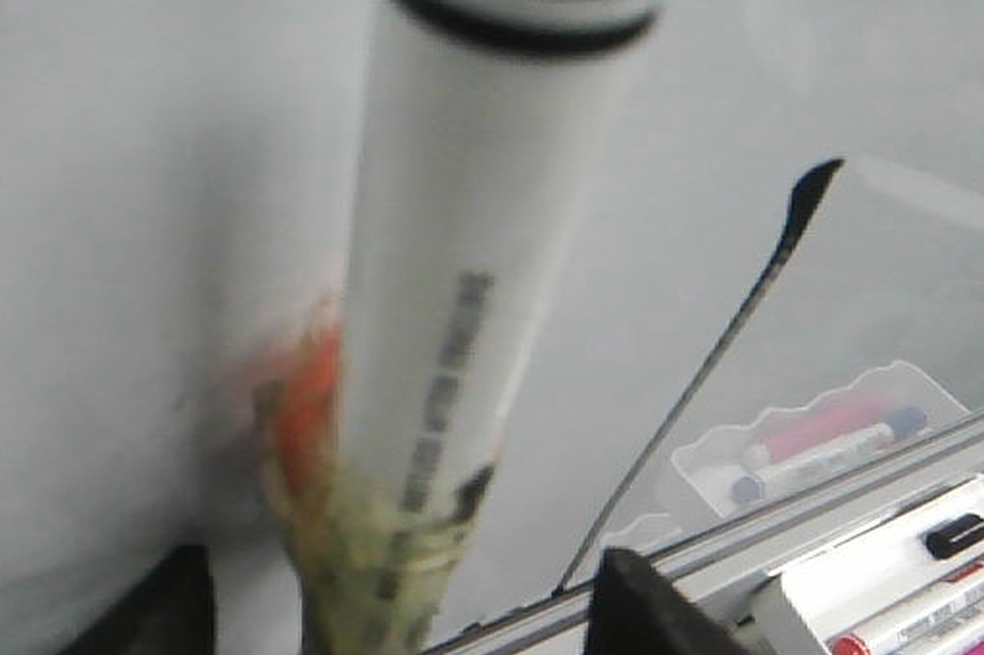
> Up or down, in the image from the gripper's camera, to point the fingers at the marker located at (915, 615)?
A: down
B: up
A
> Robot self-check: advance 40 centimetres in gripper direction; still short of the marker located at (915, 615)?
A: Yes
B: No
B
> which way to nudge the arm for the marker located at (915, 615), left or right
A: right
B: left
A
